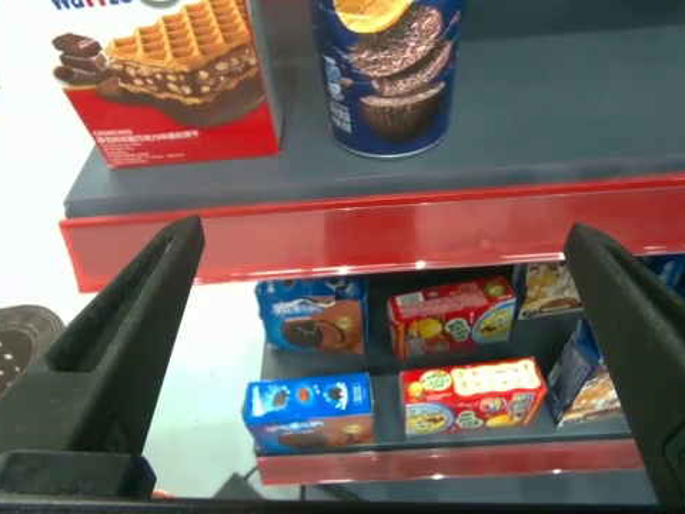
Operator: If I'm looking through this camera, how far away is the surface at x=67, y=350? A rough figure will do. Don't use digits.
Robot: eight centimetres
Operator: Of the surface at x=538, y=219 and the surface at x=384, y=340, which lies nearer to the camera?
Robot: the surface at x=538, y=219
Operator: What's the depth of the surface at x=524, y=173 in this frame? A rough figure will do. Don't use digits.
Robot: twenty-two centimetres
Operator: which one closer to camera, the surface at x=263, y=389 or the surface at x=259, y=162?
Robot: the surface at x=259, y=162
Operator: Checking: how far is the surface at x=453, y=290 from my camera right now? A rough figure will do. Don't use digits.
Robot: fifty-four centimetres
